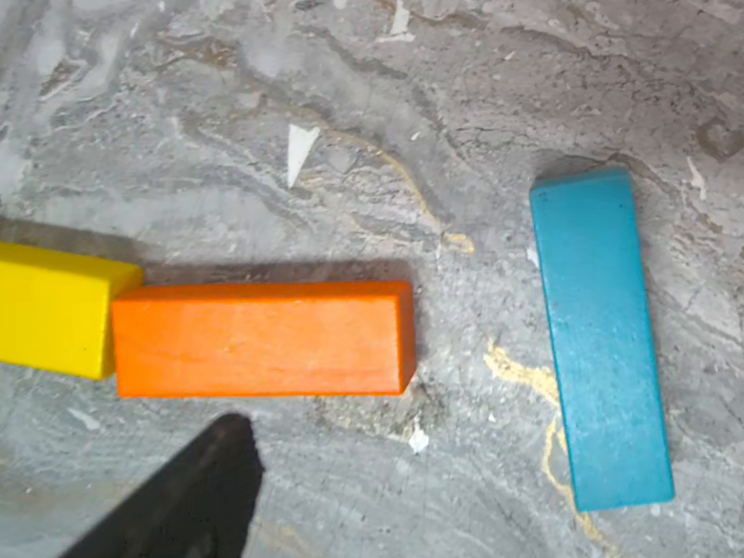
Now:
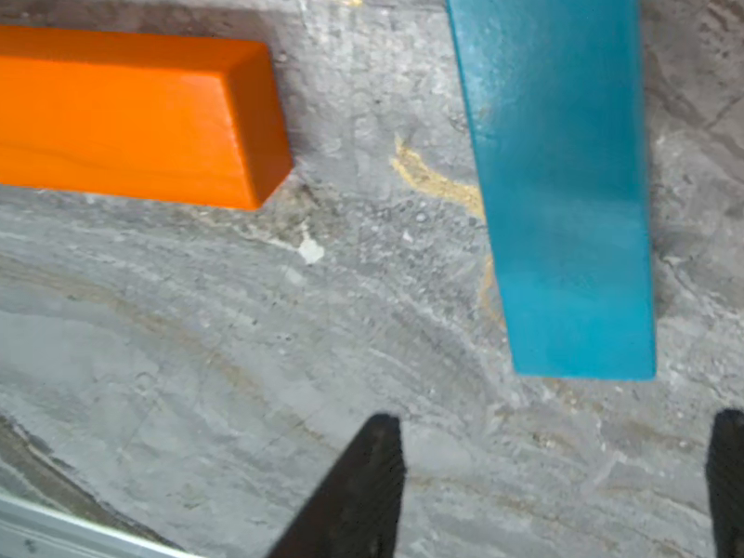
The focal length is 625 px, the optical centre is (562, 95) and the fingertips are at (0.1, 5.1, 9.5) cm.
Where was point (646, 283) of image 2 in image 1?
[661, 433]
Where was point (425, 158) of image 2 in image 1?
[509, 353]
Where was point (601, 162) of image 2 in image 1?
[630, 341]
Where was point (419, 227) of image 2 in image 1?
[501, 408]
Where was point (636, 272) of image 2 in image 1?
[657, 423]
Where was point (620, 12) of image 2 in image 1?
[631, 244]
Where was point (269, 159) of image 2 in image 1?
[407, 360]
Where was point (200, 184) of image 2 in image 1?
[365, 379]
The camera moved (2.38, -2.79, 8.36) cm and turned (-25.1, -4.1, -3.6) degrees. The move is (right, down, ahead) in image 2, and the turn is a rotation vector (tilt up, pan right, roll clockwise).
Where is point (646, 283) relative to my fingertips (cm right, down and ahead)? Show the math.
Match in image 1: (661, 433)
Lens distortion: small, but non-square pixels can throw off triangulation
Depth by eye ~ 11.4 cm
Right of the camera ~ 1.5 cm
Down from the camera ~ 3.2 cm
From the fingertips = (right, down, depth) - fingertips = (1.5, 3.2, 11.4) - (0.1, 5.1, 9.5) = (1.4, -1.9, 1.9) cm
Between the fingers? no
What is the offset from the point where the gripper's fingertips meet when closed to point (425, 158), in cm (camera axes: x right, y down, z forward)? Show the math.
Match in image 1: (509, 353)
Lens distortion: small
With the camera's turn undone = (509, 353) rotated by (25.1, 4.1, 3.6) degrees = (550, 63)
Parallax in x = 550 - 425 = 125 px
Pixels from centre = 550 - 562 = -12 px
Depth = (focal length * move right - pixels from centre * move ahead) / parallax = (625 * 2.38 - (-12) * 8.36) / 125 = (1487.5 - (-100.32)) / 125 = 1587.82 / 125 = 12.7 cm
Right of the camera = (x - centre x) * depth / focal length = (425 - 562) * 12.7 / 625 = -2.8 cm
Down from the camera = (y - centre y) * depth / focal length = (158 - 95) * 12.7 / 625 = 1.3 cm
From the fingertips = (right, down, depth) - fingertips = (-2.8, 1.3, 12.7) - (0.1, 5.1, 9.5) = (-2.9, -3.8, 3.2) cm
Between the fingers? no
